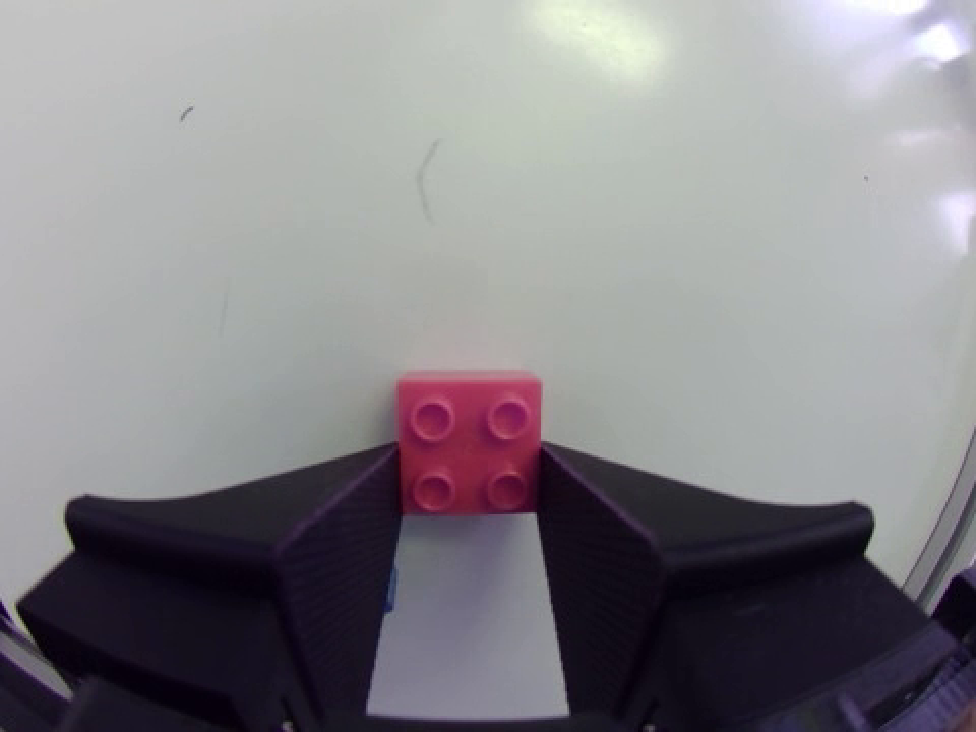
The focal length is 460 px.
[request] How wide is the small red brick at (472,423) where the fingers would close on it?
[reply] About 3.1 cm
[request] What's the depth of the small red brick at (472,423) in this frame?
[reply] About 9.8 cm
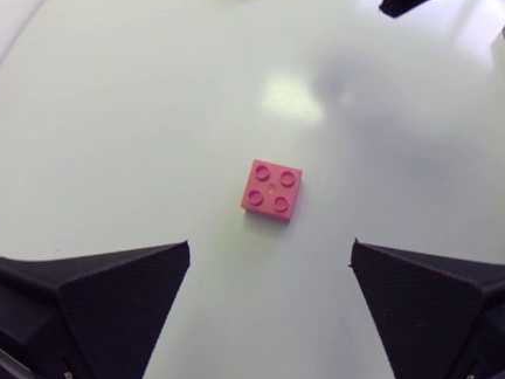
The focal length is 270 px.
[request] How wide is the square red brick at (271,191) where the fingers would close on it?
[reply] About 3.1 cm
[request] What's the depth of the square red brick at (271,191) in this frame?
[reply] About 16.0 cm
